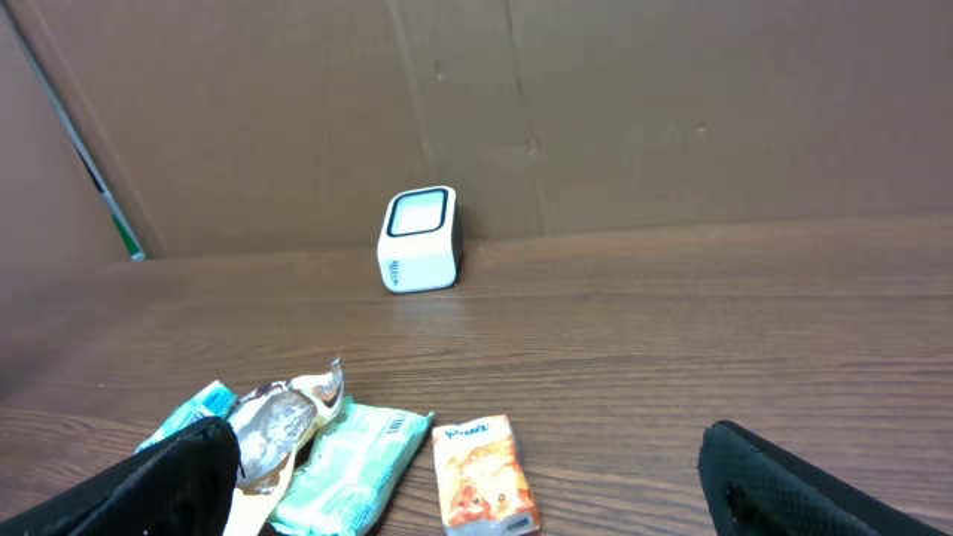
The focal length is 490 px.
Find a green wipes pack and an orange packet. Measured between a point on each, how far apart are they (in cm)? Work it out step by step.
Green wipes pack: pixel (335, 499), depth ≈ 28.4 cm
Orange packet: pixel (487, 505), depth ≈ 26.1 cm
Gap across the image ≈ 8.9 cm
Depth gap = 28.4 - 26.1 = 2.3 cm
Total distance = √(gap across the image² + depth gap²) = √(8.9² + 2.3²) = 9.2 cm
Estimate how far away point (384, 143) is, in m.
0.662
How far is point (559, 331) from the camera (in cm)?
43.8
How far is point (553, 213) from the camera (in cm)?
62.7
